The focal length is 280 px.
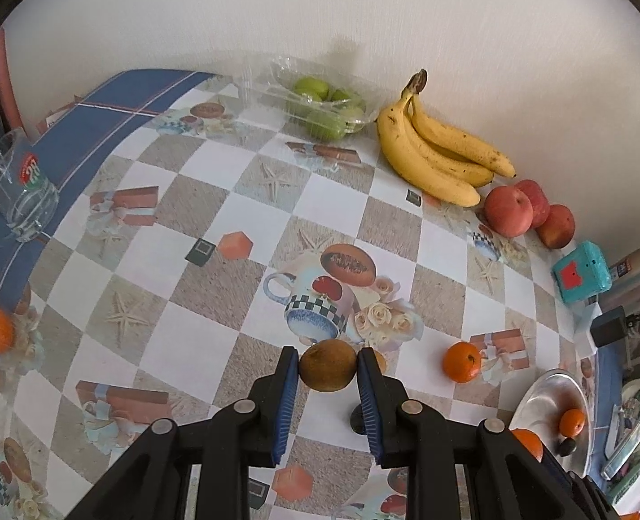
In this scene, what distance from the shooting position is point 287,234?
0.255 meters

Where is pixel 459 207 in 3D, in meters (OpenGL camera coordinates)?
(0.189, 0.074, -0.338)

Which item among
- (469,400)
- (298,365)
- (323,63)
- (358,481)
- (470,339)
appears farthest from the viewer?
(323,63)

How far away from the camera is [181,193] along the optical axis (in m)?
0.250

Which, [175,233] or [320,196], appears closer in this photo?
[175,233]

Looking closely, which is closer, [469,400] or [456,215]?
[469,400]

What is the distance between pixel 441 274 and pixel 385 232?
0.075 m

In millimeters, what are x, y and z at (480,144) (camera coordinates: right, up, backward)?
(221, 166, -313)

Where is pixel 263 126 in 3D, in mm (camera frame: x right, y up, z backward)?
(-75, 178, -329)

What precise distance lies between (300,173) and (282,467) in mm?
280

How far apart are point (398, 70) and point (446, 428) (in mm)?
438

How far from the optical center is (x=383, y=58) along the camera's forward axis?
32.5 cm

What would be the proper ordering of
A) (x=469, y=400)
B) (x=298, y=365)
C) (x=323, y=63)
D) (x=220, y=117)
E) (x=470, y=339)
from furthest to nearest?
1. (x=323, y=63)
2. (x=220, y=117)
3. (x=470, y=339)
4. (x=469, y=400)
5. (x=298, y=365)

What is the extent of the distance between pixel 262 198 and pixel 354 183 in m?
0.106

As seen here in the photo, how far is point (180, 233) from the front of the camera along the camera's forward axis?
23.1cm

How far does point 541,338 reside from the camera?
26.4 centimetres

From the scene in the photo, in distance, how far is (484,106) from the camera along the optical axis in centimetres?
32.4

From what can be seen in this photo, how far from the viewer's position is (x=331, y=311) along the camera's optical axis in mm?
228

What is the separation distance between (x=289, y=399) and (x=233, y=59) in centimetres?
50.8

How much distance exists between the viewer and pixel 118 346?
0.565 ft

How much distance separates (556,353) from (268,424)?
40.1 centimetres

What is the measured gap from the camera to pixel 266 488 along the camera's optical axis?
0.483 feet

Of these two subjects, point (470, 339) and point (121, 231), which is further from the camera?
point (470, 339)
